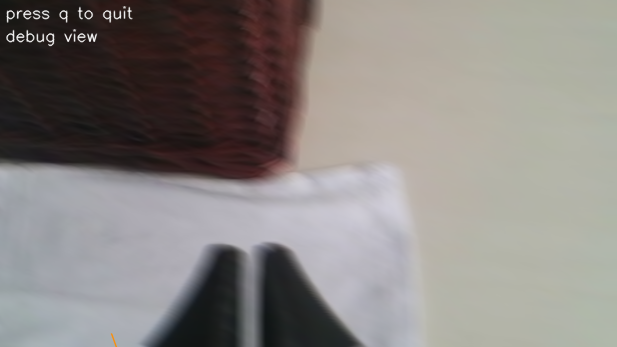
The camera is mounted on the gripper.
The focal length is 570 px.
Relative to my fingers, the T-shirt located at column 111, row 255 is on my left.
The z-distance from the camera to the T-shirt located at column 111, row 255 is 0.40 meters.
